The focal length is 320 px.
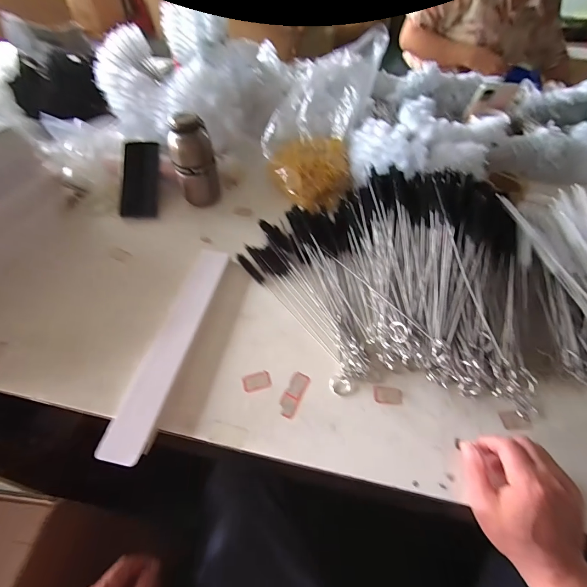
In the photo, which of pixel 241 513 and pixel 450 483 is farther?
pixel 241 513

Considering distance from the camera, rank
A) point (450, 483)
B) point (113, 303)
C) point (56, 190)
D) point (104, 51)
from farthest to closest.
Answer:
point (104, 51) > point (56, 190) > point (113, 303) > point (450, 483)

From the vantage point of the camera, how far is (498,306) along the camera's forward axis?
453 millimetres

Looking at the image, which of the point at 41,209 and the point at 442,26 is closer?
the point at 41,209

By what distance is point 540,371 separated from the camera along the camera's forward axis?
0.428 metres

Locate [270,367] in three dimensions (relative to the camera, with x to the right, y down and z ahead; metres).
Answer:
(-0.032, 0.104, 0.453)

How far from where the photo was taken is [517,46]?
1.024 m

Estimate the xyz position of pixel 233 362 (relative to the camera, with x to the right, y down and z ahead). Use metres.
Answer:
(-0.084, 0.098, 0.457)

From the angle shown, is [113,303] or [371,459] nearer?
[371,459]

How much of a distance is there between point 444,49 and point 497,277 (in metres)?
0.933

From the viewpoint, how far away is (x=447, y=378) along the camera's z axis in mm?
421

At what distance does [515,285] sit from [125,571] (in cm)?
62.2

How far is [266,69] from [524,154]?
58.4cm

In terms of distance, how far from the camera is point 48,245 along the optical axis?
53.3 cm

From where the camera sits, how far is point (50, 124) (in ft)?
2.000

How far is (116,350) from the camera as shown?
0.516m

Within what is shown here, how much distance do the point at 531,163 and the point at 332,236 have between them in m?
0.484

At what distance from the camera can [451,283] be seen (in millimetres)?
457

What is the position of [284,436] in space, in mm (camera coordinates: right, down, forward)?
(-10, 178, 399)

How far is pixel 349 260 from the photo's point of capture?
0.526m

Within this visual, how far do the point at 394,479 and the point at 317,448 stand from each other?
0.092 metres

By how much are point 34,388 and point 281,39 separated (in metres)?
2.136

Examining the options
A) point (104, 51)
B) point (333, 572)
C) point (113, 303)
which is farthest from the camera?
point (104, 51)
